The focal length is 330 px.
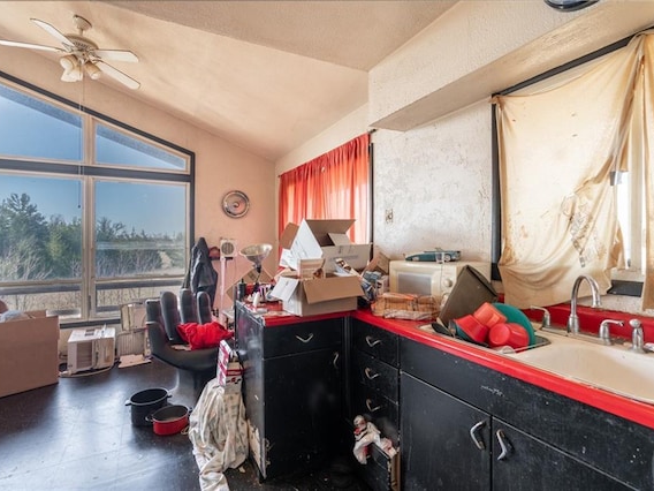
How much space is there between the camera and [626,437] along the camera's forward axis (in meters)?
0.80

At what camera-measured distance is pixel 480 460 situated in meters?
1.14

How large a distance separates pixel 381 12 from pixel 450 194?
1026 mm

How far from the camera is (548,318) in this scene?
147cm

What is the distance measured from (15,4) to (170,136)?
1766 millimetres

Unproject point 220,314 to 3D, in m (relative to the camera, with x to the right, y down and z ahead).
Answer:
(-1.38, 0.88, 4.21)

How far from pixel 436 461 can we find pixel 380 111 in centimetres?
180

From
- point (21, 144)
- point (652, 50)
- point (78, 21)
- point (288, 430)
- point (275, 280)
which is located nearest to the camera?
point (652, 50)

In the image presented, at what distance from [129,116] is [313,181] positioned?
2548mm

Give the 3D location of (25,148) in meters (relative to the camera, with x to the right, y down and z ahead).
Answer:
(-3.34, -1.08, 3.57)

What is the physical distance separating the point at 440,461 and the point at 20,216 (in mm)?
4558

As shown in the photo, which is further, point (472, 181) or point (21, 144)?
point (21, 144)

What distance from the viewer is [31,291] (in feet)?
11.7

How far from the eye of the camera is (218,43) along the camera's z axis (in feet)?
7.70

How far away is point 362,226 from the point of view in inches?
111

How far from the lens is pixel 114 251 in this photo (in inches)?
156

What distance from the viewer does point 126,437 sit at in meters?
2.18

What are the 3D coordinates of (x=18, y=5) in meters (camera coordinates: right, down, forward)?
(-2.59, -2.02, 2.70)

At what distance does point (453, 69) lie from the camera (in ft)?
5.04

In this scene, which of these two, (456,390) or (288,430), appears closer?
(456,390)

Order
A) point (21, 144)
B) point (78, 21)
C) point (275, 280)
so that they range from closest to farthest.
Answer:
1. point (275, 280)
2. point (78, 21)
3. point (21, 144)

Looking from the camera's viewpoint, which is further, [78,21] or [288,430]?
[78,21]

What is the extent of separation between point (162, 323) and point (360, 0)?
2.63m
